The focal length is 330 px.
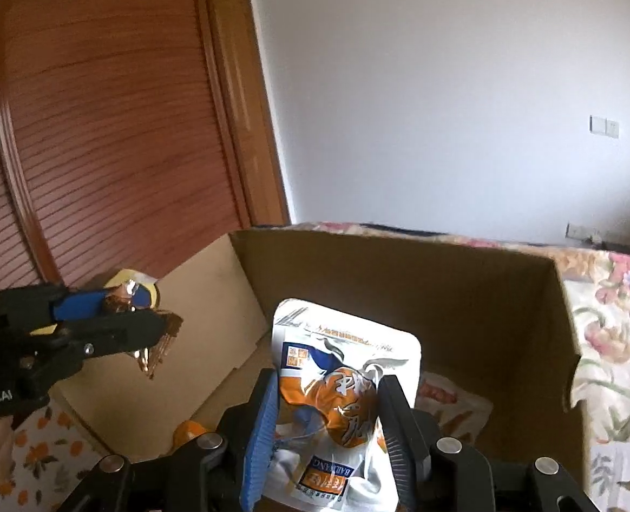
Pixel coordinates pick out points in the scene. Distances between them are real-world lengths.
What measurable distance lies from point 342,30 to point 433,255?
188.2 centimetres

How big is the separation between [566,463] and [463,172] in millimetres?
1812

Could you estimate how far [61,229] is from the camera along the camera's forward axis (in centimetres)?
62.6

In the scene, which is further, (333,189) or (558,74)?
(333,189)

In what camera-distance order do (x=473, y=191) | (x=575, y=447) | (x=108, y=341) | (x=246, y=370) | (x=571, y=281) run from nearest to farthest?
(x=575, y=447) → (x=108, y=341) → (x=246, y=370) → (x=571, y=281) → (x=473, y=191)

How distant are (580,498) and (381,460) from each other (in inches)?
2.94

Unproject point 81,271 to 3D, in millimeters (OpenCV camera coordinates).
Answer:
(-580, 21, 680)

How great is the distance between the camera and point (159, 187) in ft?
2.864

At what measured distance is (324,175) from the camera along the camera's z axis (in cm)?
211.9

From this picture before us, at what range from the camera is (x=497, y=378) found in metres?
0.250

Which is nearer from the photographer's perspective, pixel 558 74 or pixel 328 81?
pixel 558 74

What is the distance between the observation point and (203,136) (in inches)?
38.89

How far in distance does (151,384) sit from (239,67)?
1.957 metres

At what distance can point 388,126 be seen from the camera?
176.5 cm

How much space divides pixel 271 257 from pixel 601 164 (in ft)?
5.939

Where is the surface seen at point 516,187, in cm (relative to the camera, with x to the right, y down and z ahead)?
(106.6, -39.6, 153.1)

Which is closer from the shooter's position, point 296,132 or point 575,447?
point 575,447

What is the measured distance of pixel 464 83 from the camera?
1433 millimetres

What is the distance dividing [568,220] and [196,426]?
75.70 inches

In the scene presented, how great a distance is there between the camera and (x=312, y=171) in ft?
7.056

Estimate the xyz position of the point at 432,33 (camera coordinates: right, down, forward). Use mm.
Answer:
(586, -1183, 1382)

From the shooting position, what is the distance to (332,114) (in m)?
1.895

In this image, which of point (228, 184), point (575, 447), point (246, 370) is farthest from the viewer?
point (228, 184)
